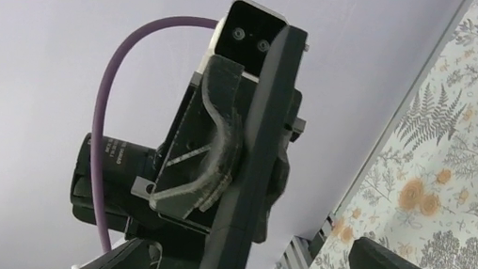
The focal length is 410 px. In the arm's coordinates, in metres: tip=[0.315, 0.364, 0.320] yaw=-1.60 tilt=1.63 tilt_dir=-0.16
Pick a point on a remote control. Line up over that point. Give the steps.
Remote control: pixel (233, 218)
Where the gripper would land: (249, 245)
Offset right in the image ~ 0.011 m (as if seen from straight overhead; perspective puts the point's pixel left of the landing spot)
Offset up in the image ~ -0.002 m
Image right, in the arm's axes = (cos(yaw), sin(yaw)) = (cos(-1.60), sin(-1.60)) = (-0.029, -1.000)
Image up, in the arm's axes = (-sin(yaw), cos(yaw)) = (1.000, -0.029)
Move = offset right * image right + offset up * image up = 0.011 * (-0.029, -1.000) + (-0.002) * (1.000, -0.029) = (-0.002, -0.011) m
Goal = tip + move = (0.315, 0.364) + (-0.002, -0.011) = (0.313, 0.353) m
Distance to move = sqrt((-0.002)**2 + (-0.011)**2) = 0.011 m
Already lined up (within 0.02 m)? 0.011 < 0.02, so yes
